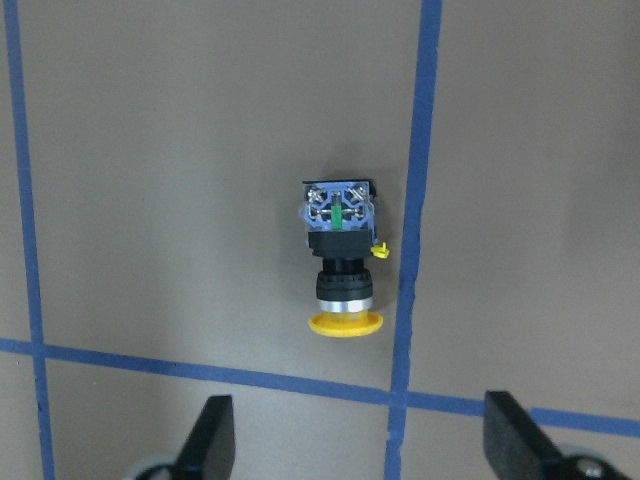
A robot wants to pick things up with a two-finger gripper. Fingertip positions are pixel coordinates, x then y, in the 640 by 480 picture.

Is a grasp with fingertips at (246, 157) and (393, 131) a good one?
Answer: No

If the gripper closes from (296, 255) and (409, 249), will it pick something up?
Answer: Yes

